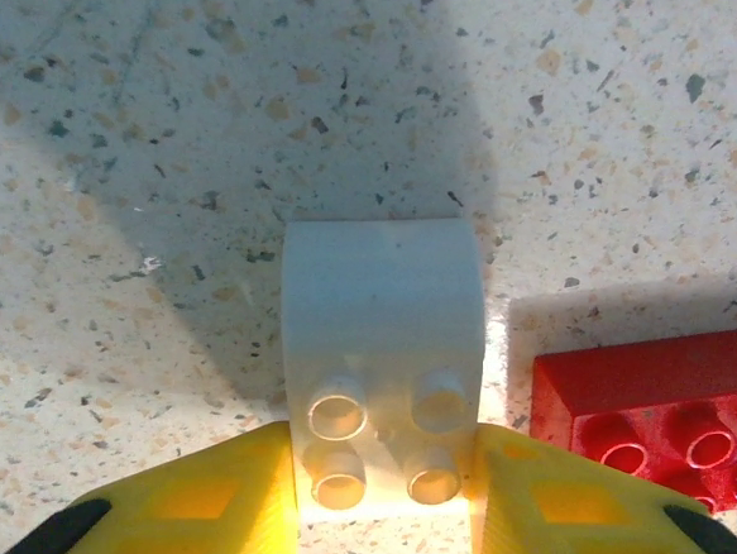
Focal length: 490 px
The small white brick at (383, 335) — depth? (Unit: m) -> 0.079 metres
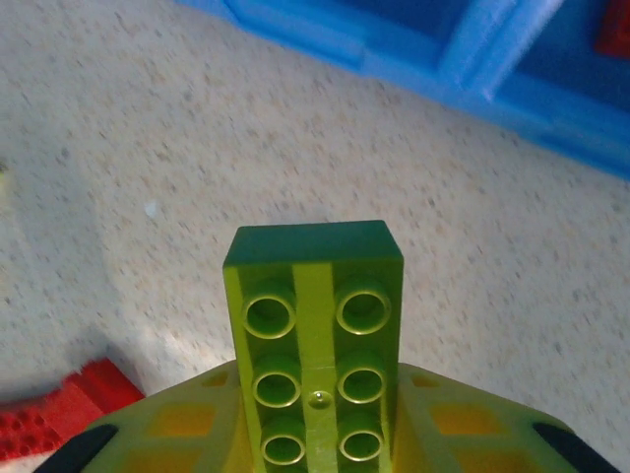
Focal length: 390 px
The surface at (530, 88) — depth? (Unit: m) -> 0.155 metres
